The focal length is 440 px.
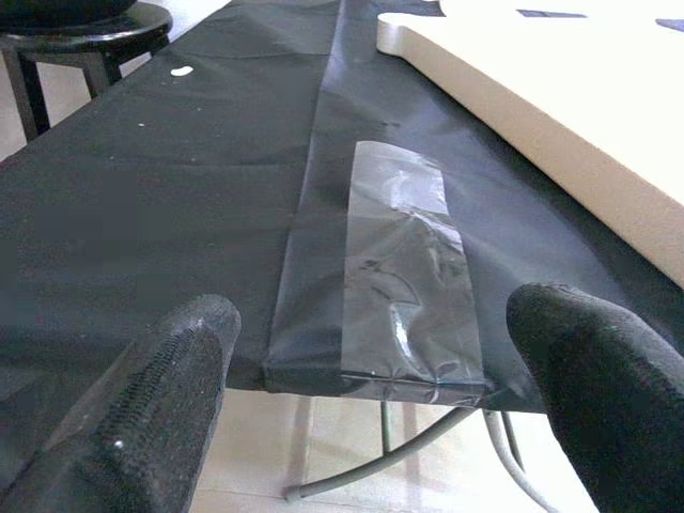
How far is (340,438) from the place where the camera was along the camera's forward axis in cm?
84.4

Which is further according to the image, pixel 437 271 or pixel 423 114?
pixel 423 114

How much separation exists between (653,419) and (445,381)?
9.0 cm

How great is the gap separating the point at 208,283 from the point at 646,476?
162 mm

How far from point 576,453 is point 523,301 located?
32 mm

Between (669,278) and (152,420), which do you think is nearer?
(152,420)

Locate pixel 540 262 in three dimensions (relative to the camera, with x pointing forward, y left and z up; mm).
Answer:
(210, -94, -5)

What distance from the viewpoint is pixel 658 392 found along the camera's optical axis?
6.0 cm

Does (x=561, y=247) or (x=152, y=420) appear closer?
(x=152, y=420)

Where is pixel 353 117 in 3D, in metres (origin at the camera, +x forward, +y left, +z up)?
(0.324, -0.004, 0.101)

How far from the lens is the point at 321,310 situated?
170 millimetres

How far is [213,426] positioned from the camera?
0.279 feet

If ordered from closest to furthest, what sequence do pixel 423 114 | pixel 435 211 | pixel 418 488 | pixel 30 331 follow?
1. pixel 30 331
2. pixel 435 211
3. pixel 423 114
4. pixel 418 488

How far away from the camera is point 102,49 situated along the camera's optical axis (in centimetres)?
61.0

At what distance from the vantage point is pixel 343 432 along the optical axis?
855 millimetres

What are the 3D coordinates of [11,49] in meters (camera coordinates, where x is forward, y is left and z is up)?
(0.596, 0.468, 0.280)

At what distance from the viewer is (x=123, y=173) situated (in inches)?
9.91

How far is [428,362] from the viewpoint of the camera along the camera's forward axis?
15.3 centimetres

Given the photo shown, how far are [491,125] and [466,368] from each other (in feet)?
0.786

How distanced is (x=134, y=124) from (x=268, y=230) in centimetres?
16.3

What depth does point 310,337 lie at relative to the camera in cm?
15.9

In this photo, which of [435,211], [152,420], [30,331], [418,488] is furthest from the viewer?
[418,488]

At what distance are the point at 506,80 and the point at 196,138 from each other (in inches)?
9.14
